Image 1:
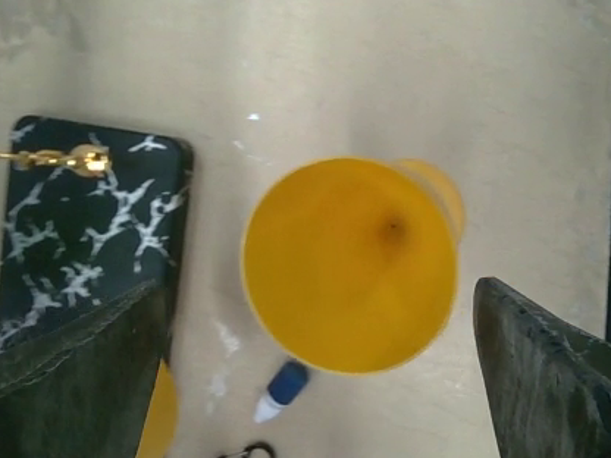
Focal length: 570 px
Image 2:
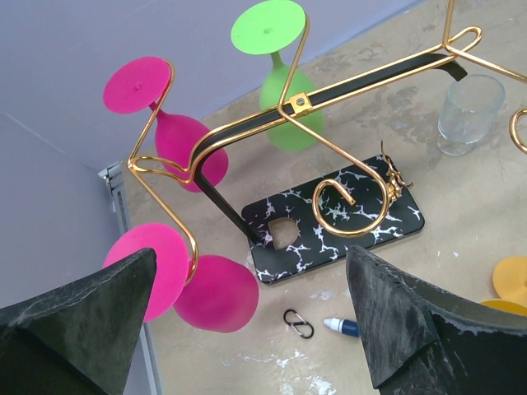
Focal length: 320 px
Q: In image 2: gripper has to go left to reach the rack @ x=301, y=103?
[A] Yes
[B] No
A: [B] No
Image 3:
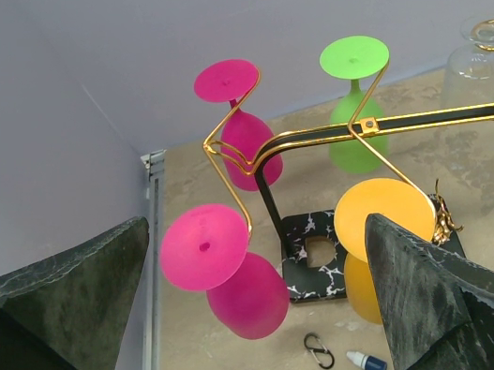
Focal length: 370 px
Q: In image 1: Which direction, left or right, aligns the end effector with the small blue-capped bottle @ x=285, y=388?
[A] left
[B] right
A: [A] left
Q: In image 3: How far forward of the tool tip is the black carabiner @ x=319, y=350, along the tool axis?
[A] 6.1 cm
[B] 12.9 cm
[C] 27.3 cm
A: [A] 6.1 cm
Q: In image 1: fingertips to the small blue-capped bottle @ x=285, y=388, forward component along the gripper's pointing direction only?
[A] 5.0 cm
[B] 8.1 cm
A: [B] 8.1 cm
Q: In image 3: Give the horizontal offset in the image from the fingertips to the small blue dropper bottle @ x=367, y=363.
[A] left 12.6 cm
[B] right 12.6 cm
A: [B] right 12.6 cm
